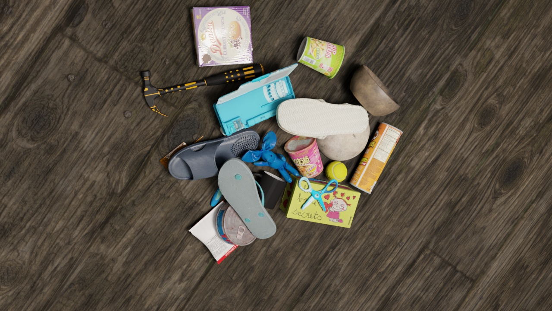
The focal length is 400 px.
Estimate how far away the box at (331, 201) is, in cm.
121.1
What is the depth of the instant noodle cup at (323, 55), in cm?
109.5
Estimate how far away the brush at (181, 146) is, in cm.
107.4
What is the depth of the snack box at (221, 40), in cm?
102.3
